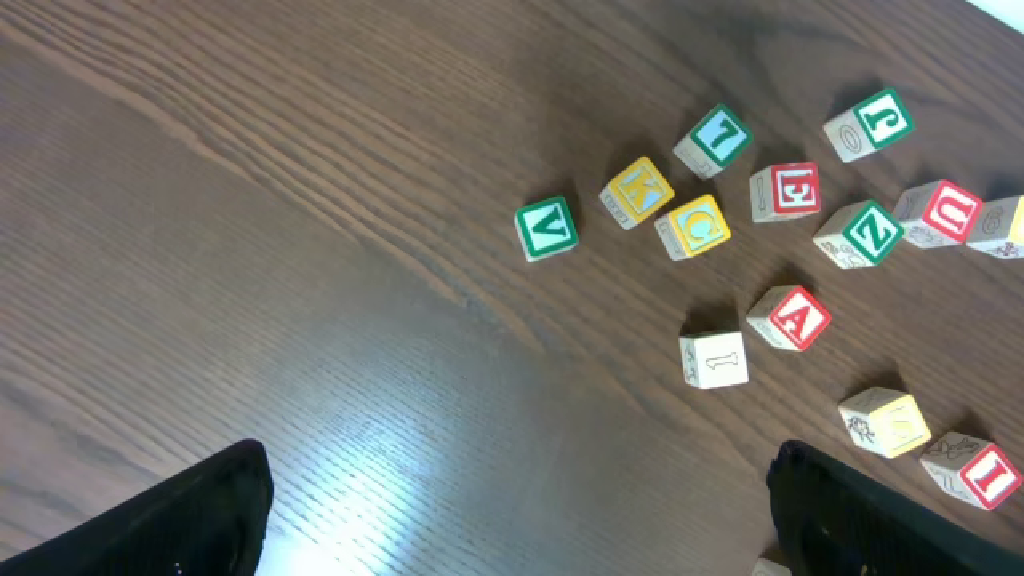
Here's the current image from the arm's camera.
1. Is the green-marked cube @ (546,229) narrow enough for the robot's fingers, which open to 0.02 m? (yes/no)
No
2. Taking the pale block @ (712,351) as the fixed target, in which direction, right or left, must the green-marked cube @ (546,229) travel within the frame?
right
3. Which way does the green-marked cube @ (546,229) have to go in the picture to reach the pale block @ (712,351)? Up or down?
down
